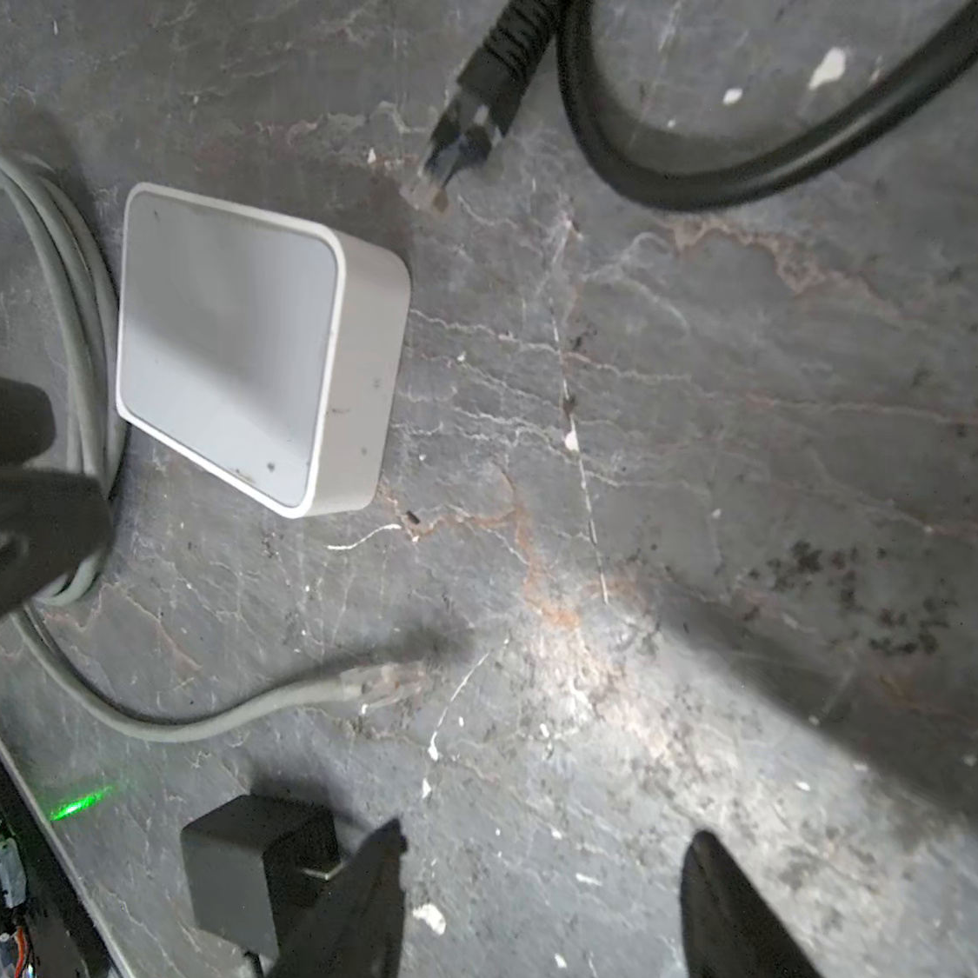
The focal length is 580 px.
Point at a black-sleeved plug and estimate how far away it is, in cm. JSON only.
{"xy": [483, 106], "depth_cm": 11.5}
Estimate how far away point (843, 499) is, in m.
0.107
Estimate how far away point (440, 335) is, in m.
0.151
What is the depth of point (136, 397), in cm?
19.0
